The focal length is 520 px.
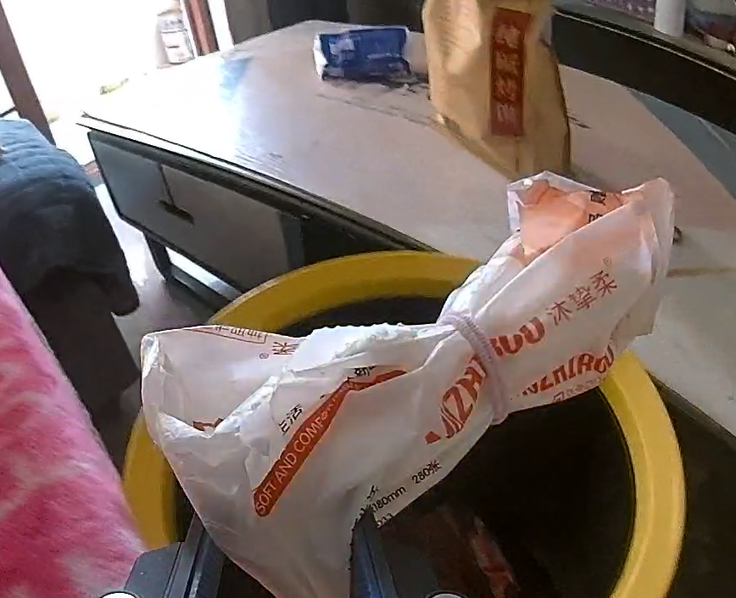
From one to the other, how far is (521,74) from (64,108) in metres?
2.56

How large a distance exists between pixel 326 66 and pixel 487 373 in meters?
0.84

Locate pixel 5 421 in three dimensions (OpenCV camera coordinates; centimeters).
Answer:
(-15.6, 4.8, 18.2)

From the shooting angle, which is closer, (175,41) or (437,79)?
(437,79)

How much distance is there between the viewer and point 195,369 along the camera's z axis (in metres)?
0.12

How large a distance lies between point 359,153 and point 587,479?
47.2 centimetres

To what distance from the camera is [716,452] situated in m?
0.34

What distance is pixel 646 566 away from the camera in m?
0.18

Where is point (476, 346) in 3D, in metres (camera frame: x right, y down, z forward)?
(0.027, 0.011, 0.129)

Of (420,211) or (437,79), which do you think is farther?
(437,79)

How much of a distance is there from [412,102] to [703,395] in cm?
57.6

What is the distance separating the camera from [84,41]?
214.4 cm

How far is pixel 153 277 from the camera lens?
1166 mm

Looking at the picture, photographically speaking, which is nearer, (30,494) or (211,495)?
(211,495)

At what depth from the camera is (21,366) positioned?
0.21 metres

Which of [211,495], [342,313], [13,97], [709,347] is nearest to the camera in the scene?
[211,495]

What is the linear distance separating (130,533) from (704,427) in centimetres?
39.3

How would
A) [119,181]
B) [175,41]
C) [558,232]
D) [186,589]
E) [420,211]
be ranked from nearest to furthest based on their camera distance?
[186,589], [558,232], [420,211], [119,181], [175,41]

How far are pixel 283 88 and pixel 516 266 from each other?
805 millimetres

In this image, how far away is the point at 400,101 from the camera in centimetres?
75.9

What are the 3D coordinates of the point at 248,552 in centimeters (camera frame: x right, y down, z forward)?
(-2.3, 5.0, 9.3)

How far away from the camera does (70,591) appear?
0.13 meters

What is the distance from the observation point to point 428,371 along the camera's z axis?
0.12 metres
